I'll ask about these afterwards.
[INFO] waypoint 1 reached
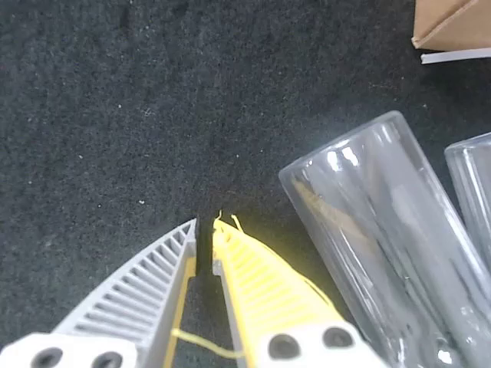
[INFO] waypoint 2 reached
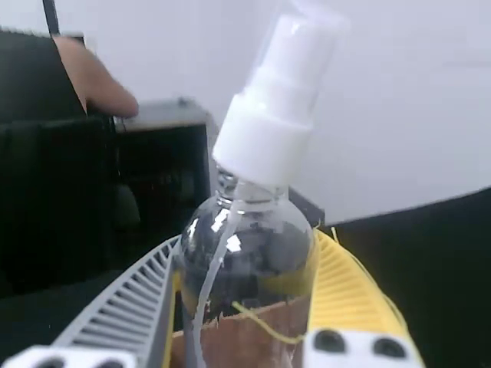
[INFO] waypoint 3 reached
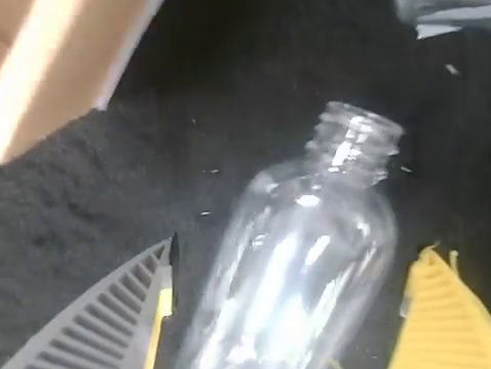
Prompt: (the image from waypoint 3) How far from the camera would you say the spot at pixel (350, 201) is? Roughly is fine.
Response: 0.13 m.

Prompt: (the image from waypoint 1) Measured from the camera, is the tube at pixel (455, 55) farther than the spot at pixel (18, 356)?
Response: Yes.

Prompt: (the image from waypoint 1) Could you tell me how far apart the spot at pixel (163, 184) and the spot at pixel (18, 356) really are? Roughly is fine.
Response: 0.08 m.

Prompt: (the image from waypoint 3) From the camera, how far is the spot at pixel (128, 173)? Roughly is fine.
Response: 0.15 m.

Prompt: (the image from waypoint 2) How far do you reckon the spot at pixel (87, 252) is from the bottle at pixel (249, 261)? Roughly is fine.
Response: 0.64 m.

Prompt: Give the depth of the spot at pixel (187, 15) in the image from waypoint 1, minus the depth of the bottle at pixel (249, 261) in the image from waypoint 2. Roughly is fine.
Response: 0.04 m.

